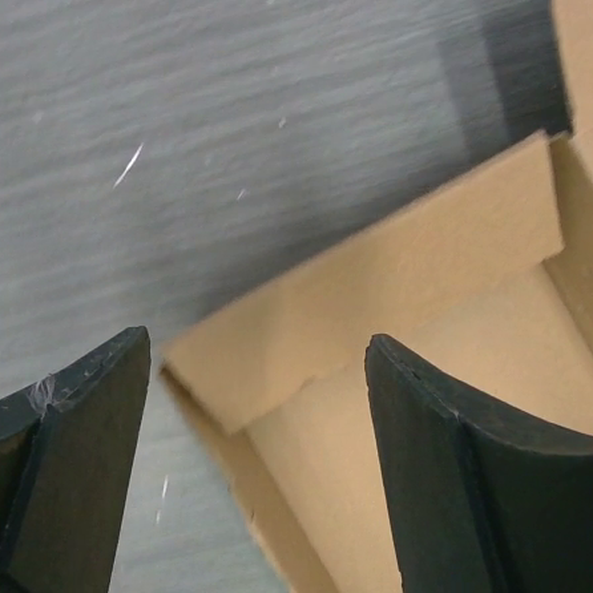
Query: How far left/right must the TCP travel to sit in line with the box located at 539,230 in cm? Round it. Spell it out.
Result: right twelve centimetres
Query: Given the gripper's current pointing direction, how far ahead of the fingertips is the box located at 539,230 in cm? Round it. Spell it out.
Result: seven centimetres
